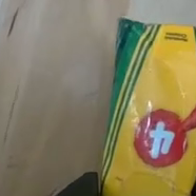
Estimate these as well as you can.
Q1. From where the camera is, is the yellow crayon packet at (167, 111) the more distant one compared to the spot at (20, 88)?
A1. No.

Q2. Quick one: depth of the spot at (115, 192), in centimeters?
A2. 9.0 cm.

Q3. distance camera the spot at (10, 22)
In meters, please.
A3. 0.120 m.

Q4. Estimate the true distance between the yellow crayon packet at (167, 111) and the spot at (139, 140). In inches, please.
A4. 0.4 in.

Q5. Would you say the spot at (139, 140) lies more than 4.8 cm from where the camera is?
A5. Yes.

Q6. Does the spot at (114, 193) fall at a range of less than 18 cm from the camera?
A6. Yes.

